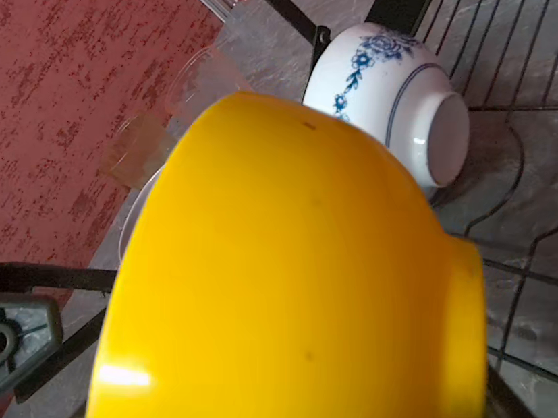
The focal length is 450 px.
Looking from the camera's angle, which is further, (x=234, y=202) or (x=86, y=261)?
(x=86, y=261)

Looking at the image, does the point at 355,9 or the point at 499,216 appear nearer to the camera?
the point at 499,216

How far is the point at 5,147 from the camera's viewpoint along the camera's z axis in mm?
647

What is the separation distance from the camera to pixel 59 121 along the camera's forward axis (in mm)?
686

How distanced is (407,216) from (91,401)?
0.060m

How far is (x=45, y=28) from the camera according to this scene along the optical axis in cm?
65.7

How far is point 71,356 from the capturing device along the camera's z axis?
22.5cm

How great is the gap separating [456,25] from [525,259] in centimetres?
18.5

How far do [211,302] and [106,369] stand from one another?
0.71 inches

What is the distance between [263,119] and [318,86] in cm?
14.8

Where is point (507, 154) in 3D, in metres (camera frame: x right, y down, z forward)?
(0.129, -0.030, 0.252)

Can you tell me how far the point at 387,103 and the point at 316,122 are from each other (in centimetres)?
13.8

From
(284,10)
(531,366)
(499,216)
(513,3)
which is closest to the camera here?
(531,366)

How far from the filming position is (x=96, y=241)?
74.1 cm

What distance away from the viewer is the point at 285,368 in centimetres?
7.4

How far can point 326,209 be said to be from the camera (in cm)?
8.0

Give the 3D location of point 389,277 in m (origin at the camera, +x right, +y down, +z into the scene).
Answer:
(0.019, 0.010, 0.080)

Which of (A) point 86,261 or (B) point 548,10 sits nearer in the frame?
(B) point 548,10

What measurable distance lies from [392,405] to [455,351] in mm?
15

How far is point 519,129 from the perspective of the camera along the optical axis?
251mm

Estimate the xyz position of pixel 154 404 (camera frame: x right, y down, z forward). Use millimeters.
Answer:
(-18, 26, 73)

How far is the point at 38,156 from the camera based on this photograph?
2.213 feet

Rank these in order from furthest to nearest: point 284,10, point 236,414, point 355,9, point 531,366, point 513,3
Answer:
point 355,9
point 513,3
point 284,10
point 531,366
point 236,414
